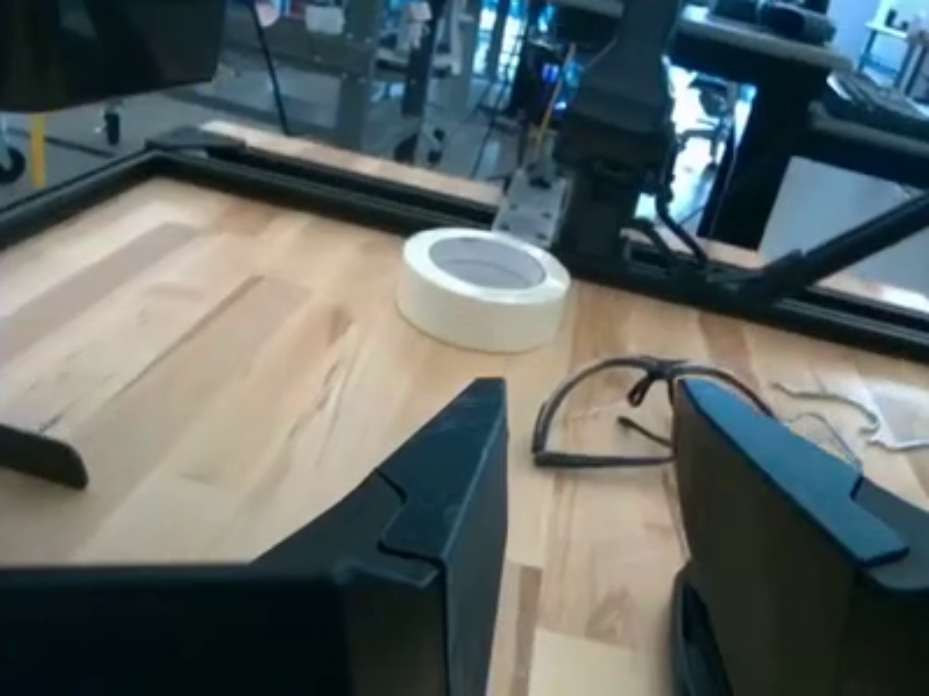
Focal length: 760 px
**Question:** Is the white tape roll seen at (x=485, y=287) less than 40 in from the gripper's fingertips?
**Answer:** yep

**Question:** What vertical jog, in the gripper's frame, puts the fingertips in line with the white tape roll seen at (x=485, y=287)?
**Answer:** down 4.8 in

